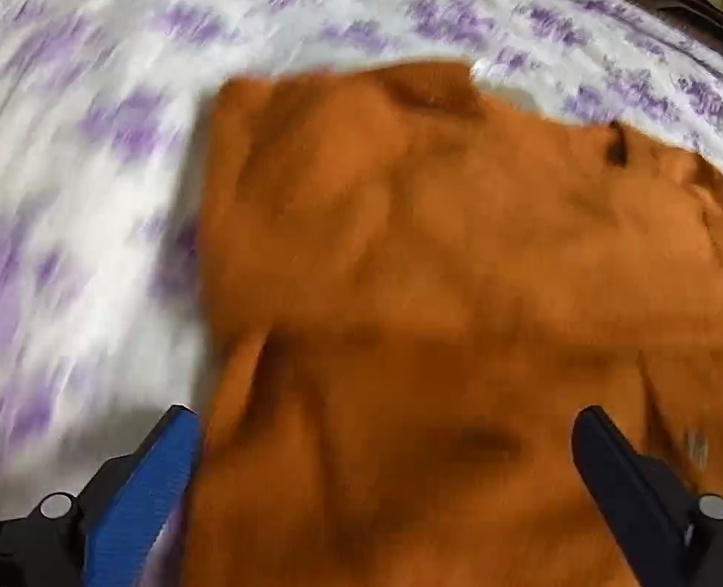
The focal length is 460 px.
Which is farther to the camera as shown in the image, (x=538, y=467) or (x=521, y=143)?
(x=521, y=143)

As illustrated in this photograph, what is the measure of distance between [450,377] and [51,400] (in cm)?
11.1

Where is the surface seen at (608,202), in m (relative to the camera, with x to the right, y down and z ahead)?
(0.106, -0.039, 0.172)

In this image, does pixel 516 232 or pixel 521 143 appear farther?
pixel 521 143

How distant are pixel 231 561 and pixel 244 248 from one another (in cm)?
8.7

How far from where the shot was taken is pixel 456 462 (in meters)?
0.111

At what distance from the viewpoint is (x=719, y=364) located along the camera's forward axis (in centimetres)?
13.8

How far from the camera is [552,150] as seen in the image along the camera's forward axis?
0.193m

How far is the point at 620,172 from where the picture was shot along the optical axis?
0.192 m

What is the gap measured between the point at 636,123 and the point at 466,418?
0.254 meters

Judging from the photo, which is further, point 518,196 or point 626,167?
point 626,167

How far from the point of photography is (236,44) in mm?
218

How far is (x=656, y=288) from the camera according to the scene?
147 millimetres

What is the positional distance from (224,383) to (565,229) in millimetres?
128

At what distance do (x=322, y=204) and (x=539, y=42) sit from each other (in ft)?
0.827

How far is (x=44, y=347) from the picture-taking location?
4.13 inches

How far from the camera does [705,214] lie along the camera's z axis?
19.0 centimetres

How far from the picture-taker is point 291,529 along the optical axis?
9.6 cm

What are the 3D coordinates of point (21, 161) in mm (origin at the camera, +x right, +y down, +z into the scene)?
(-132, -50, 133)

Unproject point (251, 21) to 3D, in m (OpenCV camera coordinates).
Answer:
(-0.069, -0.165, 0.235)

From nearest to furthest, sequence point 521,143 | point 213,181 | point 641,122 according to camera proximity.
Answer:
point 213,181, point 521,143, point 641,122

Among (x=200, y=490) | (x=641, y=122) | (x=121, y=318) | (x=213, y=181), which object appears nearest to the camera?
(x=200, y=490)

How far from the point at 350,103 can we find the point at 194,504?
149mm
